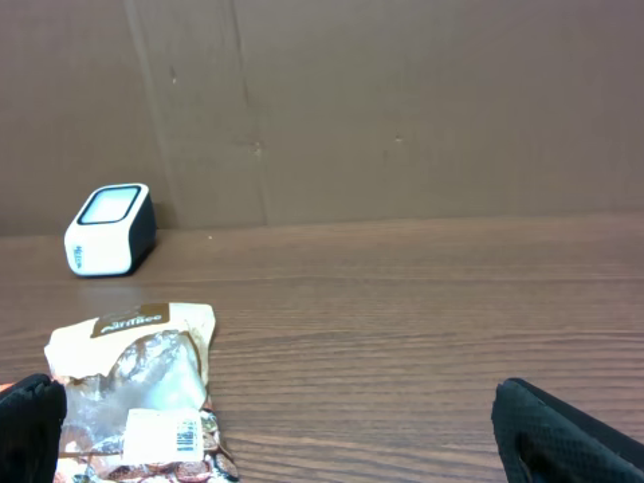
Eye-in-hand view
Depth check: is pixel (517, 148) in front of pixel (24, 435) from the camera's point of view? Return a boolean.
False

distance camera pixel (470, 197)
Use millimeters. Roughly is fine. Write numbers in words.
Six hundred three millimetres.

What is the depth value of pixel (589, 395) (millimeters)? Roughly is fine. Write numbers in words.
Three hundred twenty-three millimetres.

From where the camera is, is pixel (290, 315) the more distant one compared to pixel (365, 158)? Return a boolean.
False

